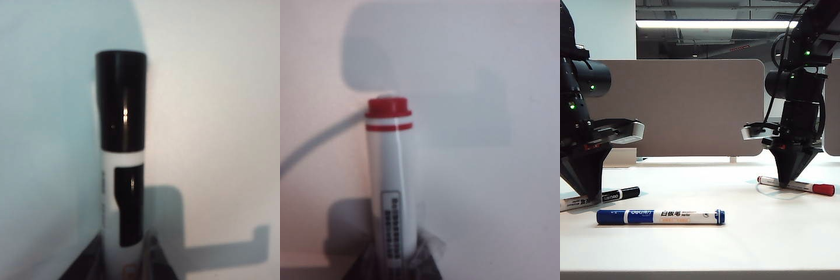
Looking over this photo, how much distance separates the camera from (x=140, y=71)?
7.8 centimetres

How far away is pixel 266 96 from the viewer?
9.4 cm

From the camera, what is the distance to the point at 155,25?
0.277 ft

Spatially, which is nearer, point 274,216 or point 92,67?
point 92,67

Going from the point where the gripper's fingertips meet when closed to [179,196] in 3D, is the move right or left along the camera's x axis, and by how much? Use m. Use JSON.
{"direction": "right", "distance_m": 0.021}

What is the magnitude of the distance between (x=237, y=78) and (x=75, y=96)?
56mm

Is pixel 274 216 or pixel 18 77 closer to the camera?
pixel 18 77

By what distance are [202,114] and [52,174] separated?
56mm

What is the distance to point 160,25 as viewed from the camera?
0.278 ft

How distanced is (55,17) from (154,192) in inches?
2.63

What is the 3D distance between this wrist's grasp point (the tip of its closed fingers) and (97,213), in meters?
0.01

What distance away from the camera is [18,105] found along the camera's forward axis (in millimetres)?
86

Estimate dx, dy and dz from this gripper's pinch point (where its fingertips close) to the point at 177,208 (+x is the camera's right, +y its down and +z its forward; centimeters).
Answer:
(2.0, -1.2, 0.6)

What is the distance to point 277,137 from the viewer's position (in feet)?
0.32

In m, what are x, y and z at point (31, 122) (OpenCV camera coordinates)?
(-0.035, -0.006, 0.088)

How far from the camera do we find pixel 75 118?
0.292 feet

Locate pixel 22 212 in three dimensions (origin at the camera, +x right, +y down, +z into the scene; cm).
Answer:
(-4.1, 2.5, 9.5)

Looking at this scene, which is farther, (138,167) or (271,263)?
(271,263)

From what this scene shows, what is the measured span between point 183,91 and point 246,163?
3.8cm

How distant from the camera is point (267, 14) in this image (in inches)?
3.44

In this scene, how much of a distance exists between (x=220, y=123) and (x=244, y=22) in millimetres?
34

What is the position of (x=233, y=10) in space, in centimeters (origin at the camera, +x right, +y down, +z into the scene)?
(3.1, -4.2, 8.6)

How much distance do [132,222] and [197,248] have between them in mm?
36

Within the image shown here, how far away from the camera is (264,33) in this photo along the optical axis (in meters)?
0.09
